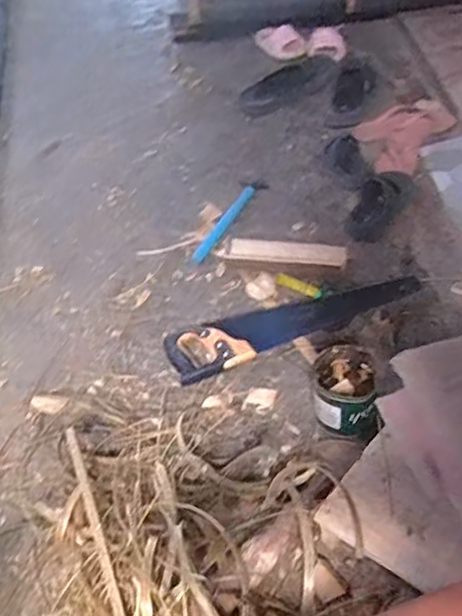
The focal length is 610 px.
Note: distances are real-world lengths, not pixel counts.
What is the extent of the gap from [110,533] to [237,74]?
1312 millimetres

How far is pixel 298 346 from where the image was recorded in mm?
1070

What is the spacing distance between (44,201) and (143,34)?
0.639 metres

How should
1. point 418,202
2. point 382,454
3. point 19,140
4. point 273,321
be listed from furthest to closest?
point 19,140
point 418,202
point 273,321
point 382,454

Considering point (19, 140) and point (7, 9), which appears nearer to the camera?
point (19, 140)

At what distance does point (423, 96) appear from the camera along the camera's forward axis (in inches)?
56.37

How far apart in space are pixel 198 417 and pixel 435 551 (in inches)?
16.77

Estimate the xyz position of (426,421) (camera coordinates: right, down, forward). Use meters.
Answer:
(0.252, 0.147, 0.758)

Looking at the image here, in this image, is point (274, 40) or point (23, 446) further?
point (274, 40)

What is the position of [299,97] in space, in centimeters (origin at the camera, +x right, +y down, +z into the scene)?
(16.3, -48.6, 147.9)

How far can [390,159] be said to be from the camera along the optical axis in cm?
128.6

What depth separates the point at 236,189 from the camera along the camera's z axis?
1378mm

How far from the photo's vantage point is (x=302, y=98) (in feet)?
4.860

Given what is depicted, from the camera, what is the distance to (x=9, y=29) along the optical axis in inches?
73.20

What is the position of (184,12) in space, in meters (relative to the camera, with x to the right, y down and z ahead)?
(-0.126, -0.809, 1.793)

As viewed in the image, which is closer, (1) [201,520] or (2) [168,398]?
(1) [201,520]

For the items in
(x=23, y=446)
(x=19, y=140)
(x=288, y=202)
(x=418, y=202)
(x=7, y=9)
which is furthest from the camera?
(x=7, y=9)

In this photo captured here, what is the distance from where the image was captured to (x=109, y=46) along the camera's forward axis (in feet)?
5.806

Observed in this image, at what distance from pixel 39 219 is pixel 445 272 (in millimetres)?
876

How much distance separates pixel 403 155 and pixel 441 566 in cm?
86.5

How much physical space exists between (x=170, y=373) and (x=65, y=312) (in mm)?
279

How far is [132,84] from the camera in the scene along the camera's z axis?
164.6 cm

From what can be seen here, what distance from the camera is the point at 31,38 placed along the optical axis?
1.829 metres
